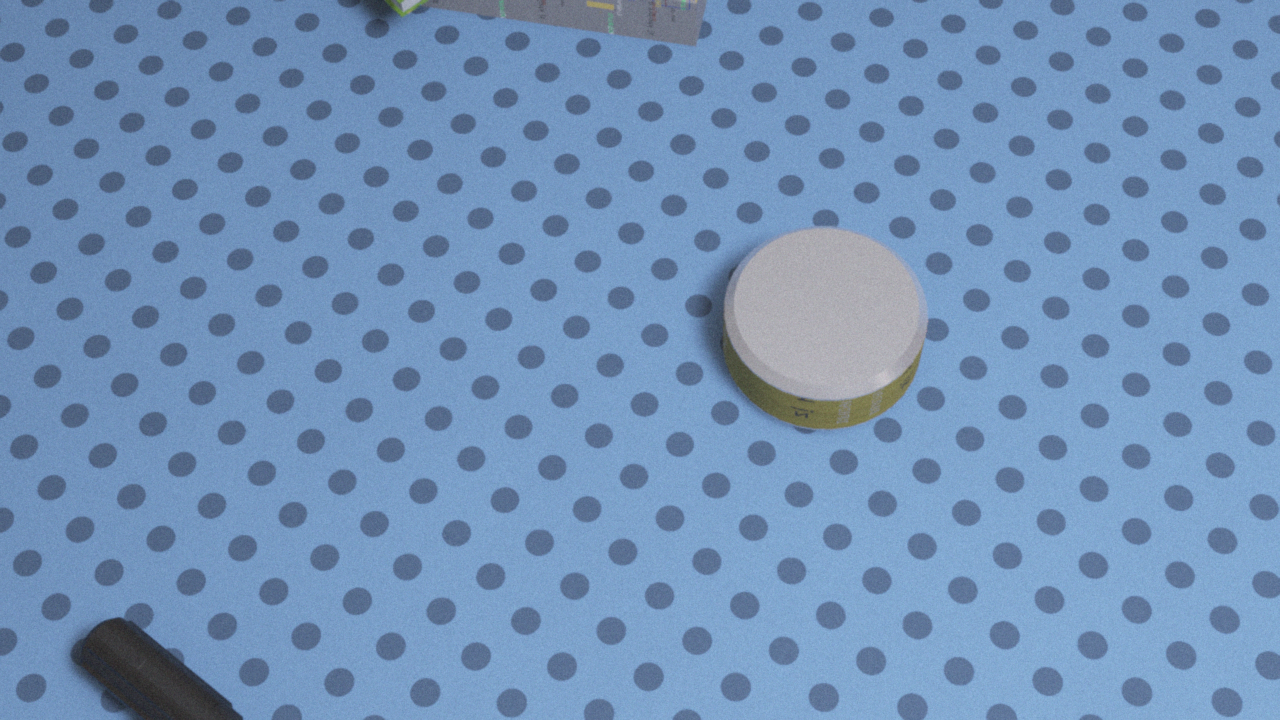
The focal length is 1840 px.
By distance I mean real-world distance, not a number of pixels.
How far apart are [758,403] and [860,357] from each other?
0.05 metres

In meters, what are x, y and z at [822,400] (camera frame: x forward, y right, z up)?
(0.750, 0.074, -0.016)

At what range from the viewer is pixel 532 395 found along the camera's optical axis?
78.8 cm

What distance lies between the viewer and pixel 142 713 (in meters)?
0.70

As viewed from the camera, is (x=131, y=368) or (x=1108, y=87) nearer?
(x=131, y=368)

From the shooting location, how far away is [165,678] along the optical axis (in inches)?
27.65

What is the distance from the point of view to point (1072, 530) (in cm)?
75.2

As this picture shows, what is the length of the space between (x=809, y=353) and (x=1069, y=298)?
132 millimetres

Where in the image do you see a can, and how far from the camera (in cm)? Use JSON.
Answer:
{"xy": [824, 327], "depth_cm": 76.1}

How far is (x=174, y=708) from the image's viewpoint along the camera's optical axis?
69.5 cm

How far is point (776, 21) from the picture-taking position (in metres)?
0.89

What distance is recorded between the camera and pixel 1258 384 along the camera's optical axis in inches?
30.86

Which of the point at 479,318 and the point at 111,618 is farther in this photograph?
the point at 479,318

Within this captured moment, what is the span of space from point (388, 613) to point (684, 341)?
0.17 metres

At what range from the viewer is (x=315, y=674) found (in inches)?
28.63

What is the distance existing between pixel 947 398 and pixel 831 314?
0.213ft

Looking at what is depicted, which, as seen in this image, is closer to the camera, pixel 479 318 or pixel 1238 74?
pixel 479 318

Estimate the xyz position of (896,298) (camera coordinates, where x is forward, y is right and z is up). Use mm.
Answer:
(768, 107, 26)
